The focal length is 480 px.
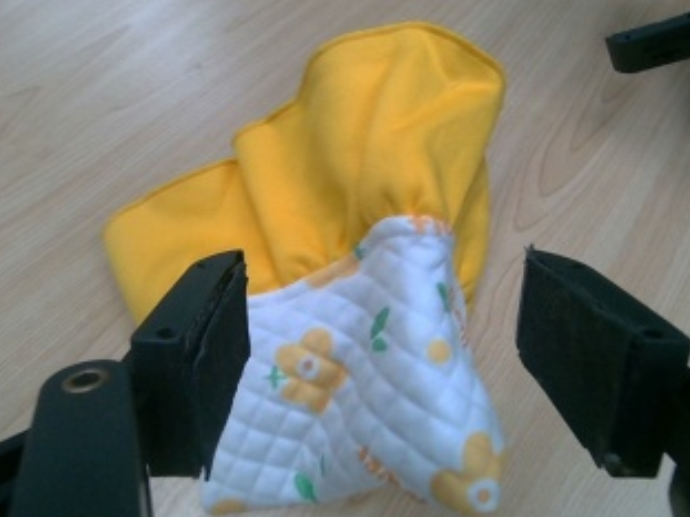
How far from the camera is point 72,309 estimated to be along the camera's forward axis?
21.8 centimetres

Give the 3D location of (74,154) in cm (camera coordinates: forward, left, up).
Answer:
(25.9, 14.8, 5.7)

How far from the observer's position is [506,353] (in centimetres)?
22.0

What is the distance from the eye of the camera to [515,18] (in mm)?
329

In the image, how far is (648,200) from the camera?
26.4 cm

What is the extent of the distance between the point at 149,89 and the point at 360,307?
20.5cm

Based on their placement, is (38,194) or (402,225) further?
(38,194)

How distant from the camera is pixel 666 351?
6.7cm

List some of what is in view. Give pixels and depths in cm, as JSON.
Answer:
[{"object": "quilted white cloth", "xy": [362, 400], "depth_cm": 15.2}]

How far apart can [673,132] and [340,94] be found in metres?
0.229

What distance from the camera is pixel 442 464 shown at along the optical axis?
131 millimetres

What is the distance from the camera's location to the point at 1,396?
0.653 feet

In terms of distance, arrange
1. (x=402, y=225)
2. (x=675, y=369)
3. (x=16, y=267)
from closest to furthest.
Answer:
(x=675, y=369) → (x=402, y=225) → (x=16, y=267)

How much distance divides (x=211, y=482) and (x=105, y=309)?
9.5 cm

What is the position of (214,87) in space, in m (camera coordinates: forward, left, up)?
(0.287, 0.079, 0.103)

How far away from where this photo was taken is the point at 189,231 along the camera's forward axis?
208mm

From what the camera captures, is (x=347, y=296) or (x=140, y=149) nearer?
(x=347, y=296)

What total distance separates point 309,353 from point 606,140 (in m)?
0.223
